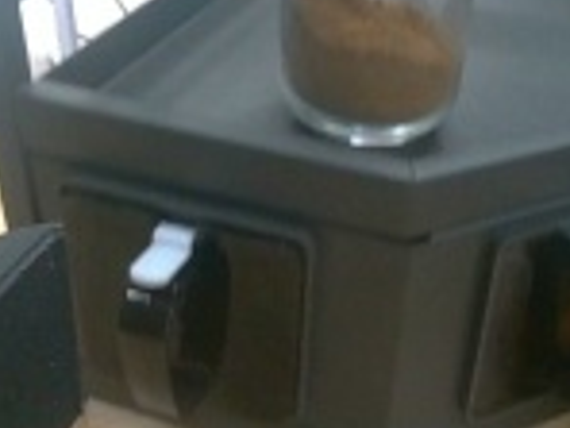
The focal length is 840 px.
Looking through the camera, the surface at x=105, y=406 is about 32 centimeters away.
Measured from the camera, the surface at x=317, y=252 is 24 centimeters away.
Measured from the camera, the surface at x=159, y=364 is 23 centimeters away.
Relative to the camera, the surface at x=105, y=399 sits at a depth of 32 centimeters.
